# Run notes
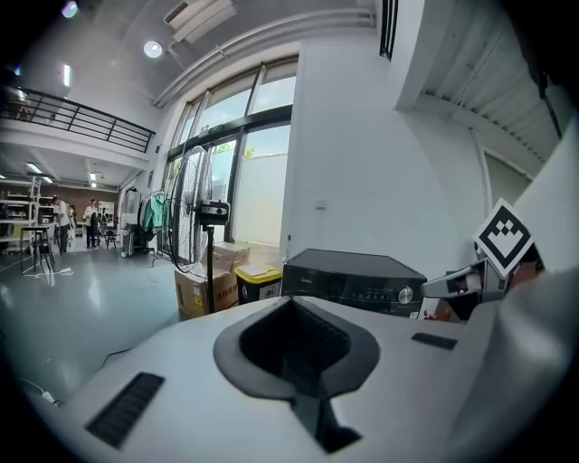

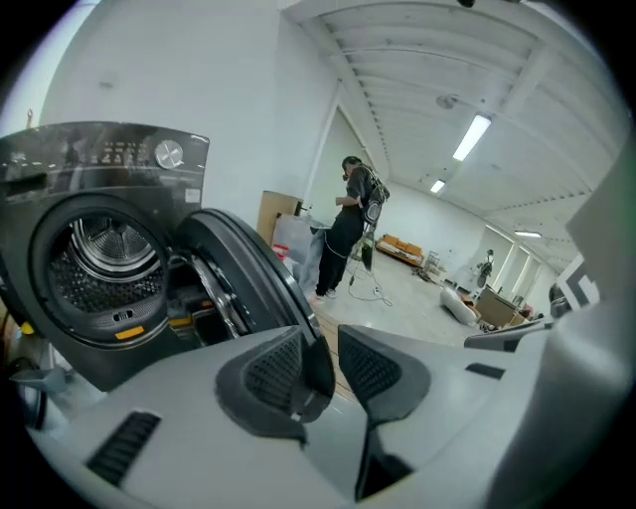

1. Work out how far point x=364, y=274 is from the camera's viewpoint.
The camera is 9.5 ft from point x=364, y=274.
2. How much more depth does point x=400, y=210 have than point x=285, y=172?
Approximately 11.4 ft.
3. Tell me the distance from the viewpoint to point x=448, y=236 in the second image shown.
It's 13.5 ft away.
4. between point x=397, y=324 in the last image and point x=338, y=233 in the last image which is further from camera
Point x=397, y=324 in the last image lies farther out.
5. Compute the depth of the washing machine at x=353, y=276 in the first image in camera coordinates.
About 1.5 ft.
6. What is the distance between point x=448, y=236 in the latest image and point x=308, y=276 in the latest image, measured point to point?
I get 17.2 ft.
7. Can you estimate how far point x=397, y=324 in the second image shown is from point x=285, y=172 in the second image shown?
roughly 7.3 ft
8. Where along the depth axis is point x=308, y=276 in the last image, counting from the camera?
5.3 ft from the camera.
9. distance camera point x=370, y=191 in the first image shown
The depth is 3.5 ft.
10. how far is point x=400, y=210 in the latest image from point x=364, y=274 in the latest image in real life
The distance is about 11.5 ft.
